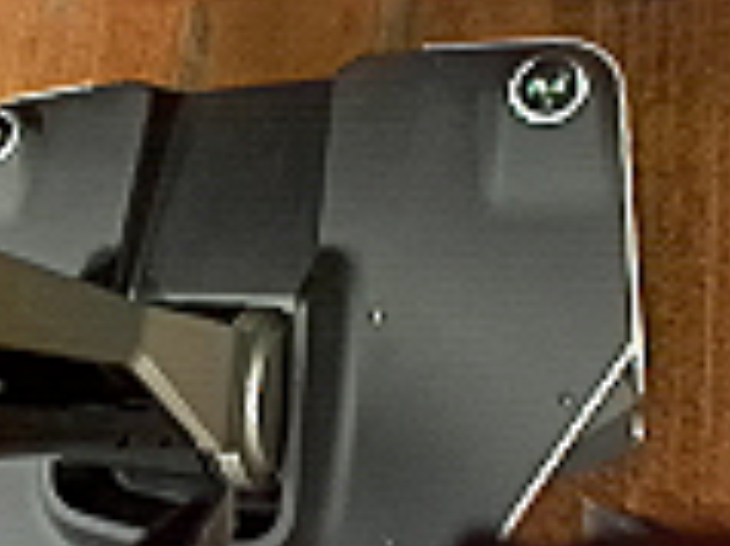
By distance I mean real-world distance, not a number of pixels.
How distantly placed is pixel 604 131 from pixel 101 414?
1.263 ft

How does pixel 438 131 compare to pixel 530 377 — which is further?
pixel 438 131

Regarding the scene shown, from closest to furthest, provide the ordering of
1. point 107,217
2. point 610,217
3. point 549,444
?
point 549,444
point 610,217
point 107,217

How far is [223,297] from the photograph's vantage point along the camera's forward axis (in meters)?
0.47

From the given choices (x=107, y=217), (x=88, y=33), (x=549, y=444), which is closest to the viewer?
(x=549, y=444)

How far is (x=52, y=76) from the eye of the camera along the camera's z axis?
913 mm

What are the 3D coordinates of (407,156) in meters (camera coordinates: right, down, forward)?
(0.034, -0.093, 0.447)

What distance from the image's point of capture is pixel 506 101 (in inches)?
17.22

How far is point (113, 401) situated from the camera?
11.67 inches

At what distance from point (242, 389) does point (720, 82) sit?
0.67 metres

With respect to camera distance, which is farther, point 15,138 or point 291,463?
point 15,138

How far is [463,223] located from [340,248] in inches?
3.75

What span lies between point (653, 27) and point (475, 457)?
2.008 feet

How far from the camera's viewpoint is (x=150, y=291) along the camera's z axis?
49.6 cm

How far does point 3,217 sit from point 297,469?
1.333 ft

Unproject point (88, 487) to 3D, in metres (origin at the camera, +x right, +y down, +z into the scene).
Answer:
(-0.225, 0.175, 0.433)

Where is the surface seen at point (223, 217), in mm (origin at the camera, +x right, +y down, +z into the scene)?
(-131, -51, 506)

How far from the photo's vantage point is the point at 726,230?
0.66 metres

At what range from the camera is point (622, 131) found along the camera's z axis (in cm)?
41.9

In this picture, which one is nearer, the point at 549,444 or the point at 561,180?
the point at 549,444

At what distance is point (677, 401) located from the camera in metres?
0.63

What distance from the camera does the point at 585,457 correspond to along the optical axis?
40.4 cm

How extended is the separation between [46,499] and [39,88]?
76.9 centimetres
